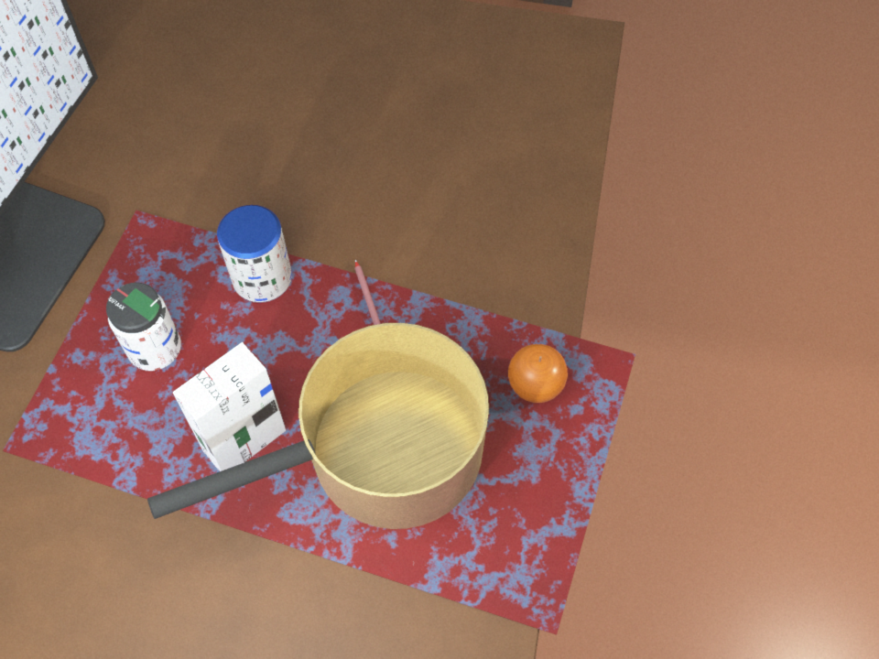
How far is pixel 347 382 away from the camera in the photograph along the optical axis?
128.6 centimetres

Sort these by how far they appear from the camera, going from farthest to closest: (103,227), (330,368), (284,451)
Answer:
(103,227), (330,368), (284,451)

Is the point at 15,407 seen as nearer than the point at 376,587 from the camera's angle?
No

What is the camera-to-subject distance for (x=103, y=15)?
5.189 feet

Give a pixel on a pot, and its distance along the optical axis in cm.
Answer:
[377,429], 127.4 cm

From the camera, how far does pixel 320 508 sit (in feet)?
4.050

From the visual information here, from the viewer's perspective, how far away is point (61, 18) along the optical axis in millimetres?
1310

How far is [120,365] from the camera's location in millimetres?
1318

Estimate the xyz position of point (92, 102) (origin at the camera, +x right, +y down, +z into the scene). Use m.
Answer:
(-0.472, -0.308, 1.507)

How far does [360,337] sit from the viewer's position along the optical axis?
47.97 inches

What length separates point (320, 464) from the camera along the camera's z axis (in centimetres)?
113.6

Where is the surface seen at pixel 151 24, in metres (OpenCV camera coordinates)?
(-0.409, -0.434, 1.573)

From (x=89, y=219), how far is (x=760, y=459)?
1237mm

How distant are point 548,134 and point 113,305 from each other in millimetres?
611

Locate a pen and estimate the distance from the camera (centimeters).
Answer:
(366, 294), 135.4 centimeters

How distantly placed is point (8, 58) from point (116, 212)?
24.8 cm

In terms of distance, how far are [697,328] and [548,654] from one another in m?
0.688

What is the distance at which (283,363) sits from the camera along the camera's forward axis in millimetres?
1319

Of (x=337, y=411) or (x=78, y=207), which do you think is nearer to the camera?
(x=337, y=411)
